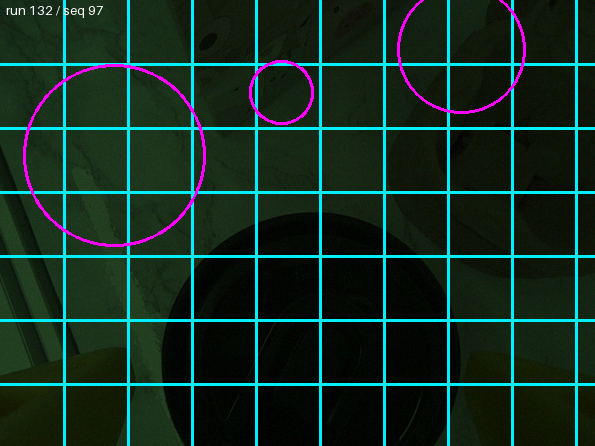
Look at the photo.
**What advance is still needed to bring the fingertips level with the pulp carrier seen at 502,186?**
Looks like 11.7 cm.

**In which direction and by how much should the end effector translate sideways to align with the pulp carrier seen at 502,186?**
Roughly 10.8 cm right for the pulp carrier seen at 502,186.

